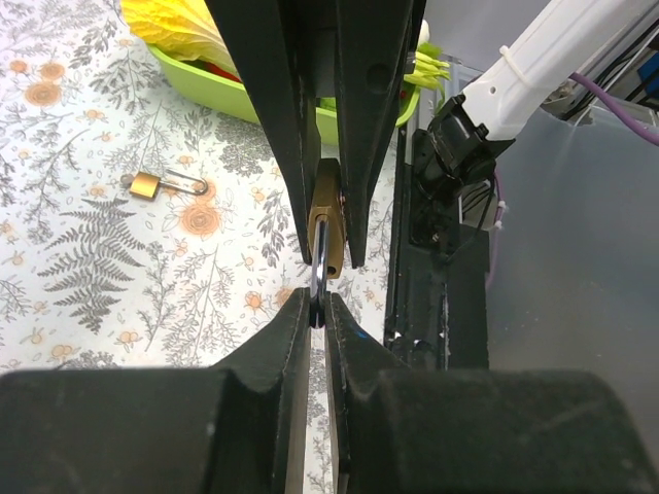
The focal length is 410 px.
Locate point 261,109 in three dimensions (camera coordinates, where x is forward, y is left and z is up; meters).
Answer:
(0.133, 0.020, 0.047)

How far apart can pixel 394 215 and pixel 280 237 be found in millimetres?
158

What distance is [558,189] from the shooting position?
63.1 cm

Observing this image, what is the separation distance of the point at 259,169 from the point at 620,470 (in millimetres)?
519

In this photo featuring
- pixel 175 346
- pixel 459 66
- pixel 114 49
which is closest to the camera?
pixel 175 346

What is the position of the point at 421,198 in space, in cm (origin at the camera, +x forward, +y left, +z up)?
(55.2, -13.7, 7.2)

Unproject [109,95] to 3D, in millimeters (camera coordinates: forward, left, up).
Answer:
(523, 277, 204)

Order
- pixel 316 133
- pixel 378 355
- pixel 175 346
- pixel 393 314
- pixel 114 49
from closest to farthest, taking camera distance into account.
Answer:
1. pixel 378 355
2. pixel 316 133
3. pixel 175 346
4. pixel 393 314
5. pixel 114 49

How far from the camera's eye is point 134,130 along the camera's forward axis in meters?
0.51

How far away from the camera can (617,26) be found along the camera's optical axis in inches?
12.73

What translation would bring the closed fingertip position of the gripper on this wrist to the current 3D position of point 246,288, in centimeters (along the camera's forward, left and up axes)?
(30.1, 8.2, -2.4)

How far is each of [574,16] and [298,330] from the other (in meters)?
0.37

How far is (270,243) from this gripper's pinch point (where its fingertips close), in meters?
0.34

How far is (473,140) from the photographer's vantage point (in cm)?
42.8

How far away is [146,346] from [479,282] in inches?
15.77

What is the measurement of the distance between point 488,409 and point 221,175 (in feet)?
1.66

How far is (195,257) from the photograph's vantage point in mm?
454

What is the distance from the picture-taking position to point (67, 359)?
1.254ft

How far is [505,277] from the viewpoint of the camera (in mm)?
536

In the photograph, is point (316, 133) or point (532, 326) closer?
point (316, 133)

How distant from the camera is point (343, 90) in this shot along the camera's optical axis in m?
0.12

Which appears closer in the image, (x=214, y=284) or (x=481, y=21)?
(x=214, y=284)

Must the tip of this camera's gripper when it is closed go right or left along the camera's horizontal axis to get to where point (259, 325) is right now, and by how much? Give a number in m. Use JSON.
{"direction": "left", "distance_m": 0.065}

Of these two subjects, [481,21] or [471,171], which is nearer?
[471,171]

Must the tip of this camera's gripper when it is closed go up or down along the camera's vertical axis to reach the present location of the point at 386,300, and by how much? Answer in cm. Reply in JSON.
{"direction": "down", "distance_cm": 4.1}

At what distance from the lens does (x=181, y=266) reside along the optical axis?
0.45 m

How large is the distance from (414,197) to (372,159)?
0.42 meters
